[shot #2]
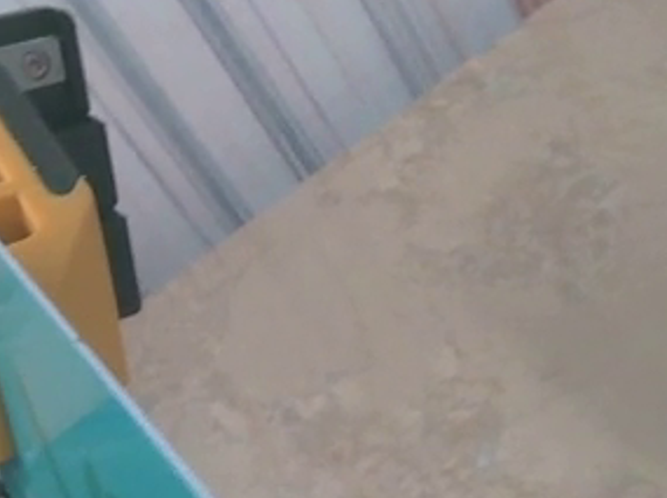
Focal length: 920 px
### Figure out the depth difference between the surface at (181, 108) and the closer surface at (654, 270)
Approximately 25.8 centimeters

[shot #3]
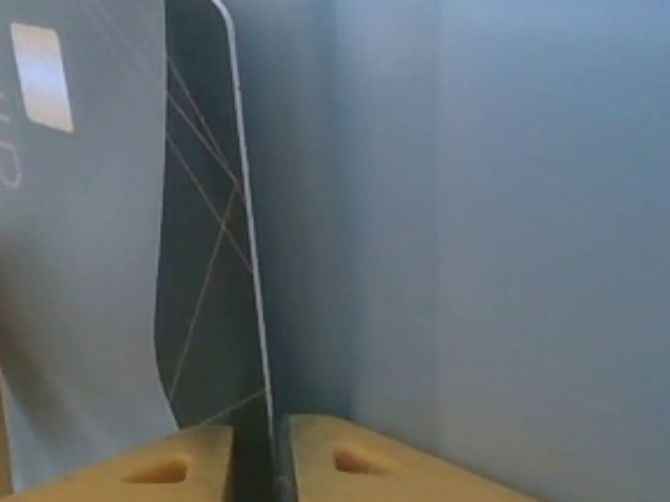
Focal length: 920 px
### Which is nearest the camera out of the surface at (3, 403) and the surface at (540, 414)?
The surface at (540, 414)

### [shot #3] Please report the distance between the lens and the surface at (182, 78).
Approximately 8.0 centimeters

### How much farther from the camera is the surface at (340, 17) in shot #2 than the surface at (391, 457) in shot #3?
66.2 centimeters

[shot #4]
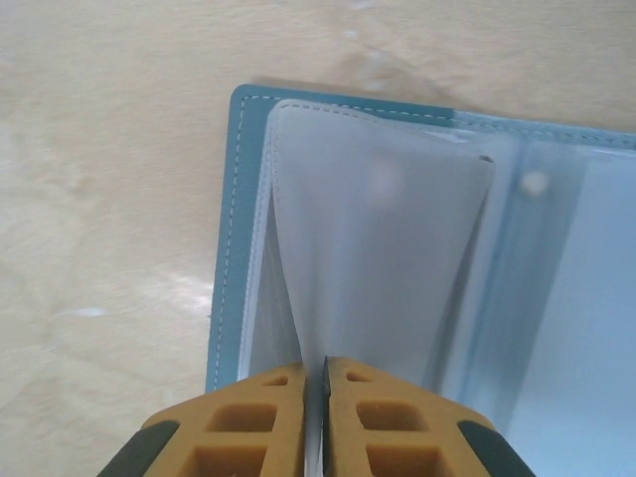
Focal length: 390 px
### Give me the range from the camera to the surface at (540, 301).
Approximately 10.3 centimeters

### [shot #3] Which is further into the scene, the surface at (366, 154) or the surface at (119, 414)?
The surface at (119, 414)

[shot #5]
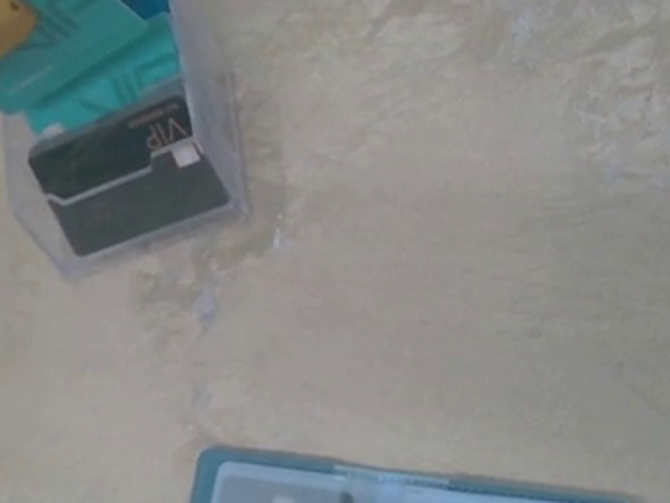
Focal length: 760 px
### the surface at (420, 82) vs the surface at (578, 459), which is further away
The surface at (420, 82)

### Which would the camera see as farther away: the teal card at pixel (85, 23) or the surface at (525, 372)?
The teal card at pixel (85, 23)

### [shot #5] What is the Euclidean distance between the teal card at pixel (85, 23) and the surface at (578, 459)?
Approximately 26.7 centimeters

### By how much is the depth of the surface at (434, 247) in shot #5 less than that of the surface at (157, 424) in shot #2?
26.2 centimeters

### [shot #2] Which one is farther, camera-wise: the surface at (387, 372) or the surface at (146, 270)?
The surface at (146, 270)

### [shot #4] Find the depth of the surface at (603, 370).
Approximately 10.3 centimeters

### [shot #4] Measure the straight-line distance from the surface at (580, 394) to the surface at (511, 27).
Approximately 9.8 centimeters

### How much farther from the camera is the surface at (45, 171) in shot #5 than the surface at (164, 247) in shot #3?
25.9 centimeters

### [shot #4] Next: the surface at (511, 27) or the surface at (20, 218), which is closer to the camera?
The surface at (511, 27)

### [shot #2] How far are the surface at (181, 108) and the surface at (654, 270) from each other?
Approximately 39.5 centimeters

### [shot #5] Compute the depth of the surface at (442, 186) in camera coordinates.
Approximately 32.9 centimeters

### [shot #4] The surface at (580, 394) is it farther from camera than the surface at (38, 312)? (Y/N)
N

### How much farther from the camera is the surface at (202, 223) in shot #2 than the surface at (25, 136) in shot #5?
41.3 centimeters

